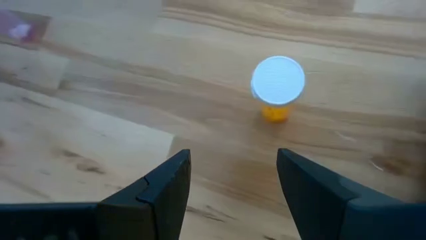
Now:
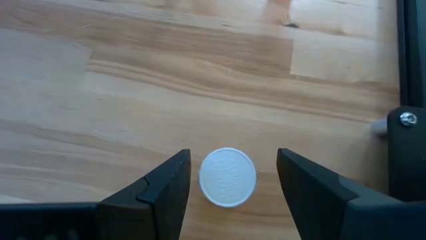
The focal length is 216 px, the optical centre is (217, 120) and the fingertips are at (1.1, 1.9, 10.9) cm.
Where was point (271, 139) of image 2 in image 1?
[328, 77]
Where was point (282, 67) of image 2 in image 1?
[344, 5]
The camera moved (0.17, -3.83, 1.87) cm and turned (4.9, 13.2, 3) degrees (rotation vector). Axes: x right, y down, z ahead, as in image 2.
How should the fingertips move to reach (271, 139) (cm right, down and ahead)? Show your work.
In image 1: (328, 77)
Lens distortion: small
Without the rotation = (328, 77) rotated by (-4.9, -13.2, -3) degrees = (268, 95)
Disparity in y = 95 - 139 = -44 px
Pixels from centre = 95 - 120 = -25 px
Depth = (focal length * move down - pixels from centre * move ahead) / disparity = (216 * (-3.83) - (-25) * 1.87) / (-44) = (-827.28 - (-46.75)) / (-44) = -780.53 / (-44) = 17.7 cm
Right of the camera = (x - centre x) * depth / focal length = (271 - 217) * 17.7 / 216 = 4.4 cm
Down from the camera = (y - centre y) * depth / focal length = (139 - 120) * 17.7 / 216 = 1.6 cm
Offset = (right, down, depth) - fingertips = (4.4, 1.6, 17.7) - (1.1, 1.9, 10.9) = (3.3, -0.3, 6.8) cm
If I closed now, would that point be between the fingertips? no
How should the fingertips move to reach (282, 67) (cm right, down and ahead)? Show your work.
In image 1: (344, 5)
Lens distortion: small
Without the rotation = (344, 5) rotated by (-4.9, -13.2, -3) degrees = (276, 33)
Disparity in y = 33 - 67 = -34 px
Pixels from centre = 33 - 120 = -87 px
Depth = (focal length * move down - pixels from centre * move ahead) / disparity = (216 * (-3.83) - (-87) * 1.87) / (-34) = (-827.28 - (-162.69)) / (-34) = -664.59 / (-34) = 19.5 cm
Right of the camera = (x - centre x) * depth / focal length = (282 - 217) * 19.5 / 216 = 5.9 cm
Down from the camera = (y - centre y) * depth / focal length = (67 - 120) * 19.5 / 216 = -4.8 cm
Offset = (right, down, depth) - fingertips = (5.9, -4.8, 19.5) - (1.1, 1.9, 10.9) = (4.8, -6.7, 8.6) cm
If I closed now, would that point be between the fingertips? no
